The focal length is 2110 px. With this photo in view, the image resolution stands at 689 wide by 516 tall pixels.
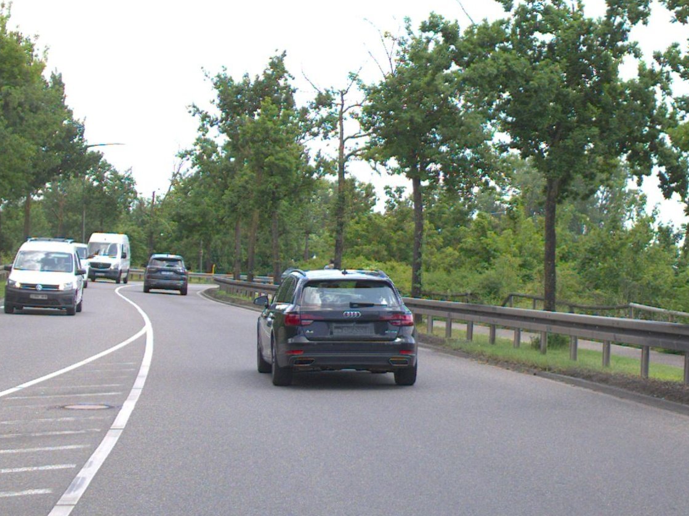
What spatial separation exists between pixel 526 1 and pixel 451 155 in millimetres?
11746

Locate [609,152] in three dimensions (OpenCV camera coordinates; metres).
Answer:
(4.47, -1.77, 35.65)

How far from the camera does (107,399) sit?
77.1 ft

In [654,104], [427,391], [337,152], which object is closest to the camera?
[427,391]

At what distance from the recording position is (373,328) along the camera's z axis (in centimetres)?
2457

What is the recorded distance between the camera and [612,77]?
35.9 metres

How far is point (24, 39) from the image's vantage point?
70060 millimetres

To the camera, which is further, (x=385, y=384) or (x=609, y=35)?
(x=609, y=35)

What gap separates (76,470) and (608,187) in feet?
77.1

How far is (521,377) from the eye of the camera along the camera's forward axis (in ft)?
93.6

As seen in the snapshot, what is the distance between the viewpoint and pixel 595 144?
115 ft

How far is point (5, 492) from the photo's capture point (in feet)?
46.3

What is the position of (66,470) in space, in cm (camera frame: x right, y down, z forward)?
(-205, 156, 1554)

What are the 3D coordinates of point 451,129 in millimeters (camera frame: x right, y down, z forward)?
(2468, -2938, 48645)

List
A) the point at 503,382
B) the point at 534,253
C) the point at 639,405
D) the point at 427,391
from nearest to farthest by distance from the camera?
the point at 639,405, the point at 427,391, the point at 503,382, the point at 534,253

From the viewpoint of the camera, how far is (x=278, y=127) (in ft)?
232

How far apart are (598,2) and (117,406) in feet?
53.8

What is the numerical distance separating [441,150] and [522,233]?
60.6ft

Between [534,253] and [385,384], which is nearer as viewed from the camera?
[385,384]

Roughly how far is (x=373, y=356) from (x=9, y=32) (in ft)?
154

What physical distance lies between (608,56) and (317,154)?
121 feet

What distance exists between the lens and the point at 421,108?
46.9 metres

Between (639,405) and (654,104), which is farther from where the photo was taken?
(654,104)
